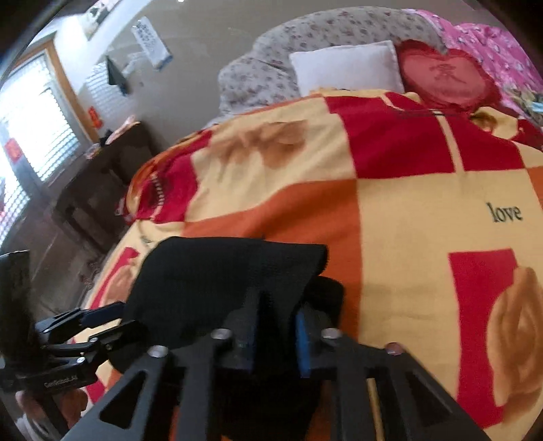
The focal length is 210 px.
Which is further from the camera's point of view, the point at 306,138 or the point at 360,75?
the point at 360,75

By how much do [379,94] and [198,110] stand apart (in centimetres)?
129.8

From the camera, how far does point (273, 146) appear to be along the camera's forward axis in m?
0.257

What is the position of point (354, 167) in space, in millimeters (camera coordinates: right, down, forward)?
(86, -76, 202)

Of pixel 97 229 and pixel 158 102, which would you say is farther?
pixel 97 229

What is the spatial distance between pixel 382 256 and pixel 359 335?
70 millimetres

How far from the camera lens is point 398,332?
0.117 m

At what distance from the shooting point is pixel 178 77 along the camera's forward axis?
1.000m

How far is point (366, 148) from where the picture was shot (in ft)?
0.657

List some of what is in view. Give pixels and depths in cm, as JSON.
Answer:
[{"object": "pants", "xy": [217, 282], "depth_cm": 13.9}]

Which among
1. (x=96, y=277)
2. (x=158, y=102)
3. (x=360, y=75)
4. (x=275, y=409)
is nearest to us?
(x=275, y=409)

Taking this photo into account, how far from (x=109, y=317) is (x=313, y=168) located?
27.9cm

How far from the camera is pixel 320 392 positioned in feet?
0.353

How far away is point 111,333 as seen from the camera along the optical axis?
0.116 metres

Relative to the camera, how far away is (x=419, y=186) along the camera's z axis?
177 millimetres

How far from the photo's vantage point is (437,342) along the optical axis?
9.8cm

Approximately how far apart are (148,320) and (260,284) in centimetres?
11.5

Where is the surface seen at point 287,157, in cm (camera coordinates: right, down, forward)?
(1.8, -10.3, 24.8)
